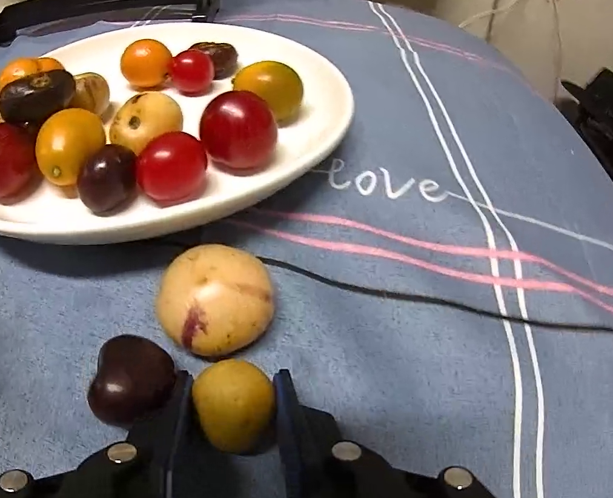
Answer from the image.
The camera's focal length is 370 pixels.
the surface at <524, 489> distance from viewpoint (m)	0.106
the surface at <143, 477>–the surface at <448, 392> distance (m)	0.111
nearer item, the surface at <397, 148> vs the surface at <448, 392>	surface at <448, 392>
proximity winner the surface at <393, 65> vs the surface at <143, 477>	surface at <143, 477>
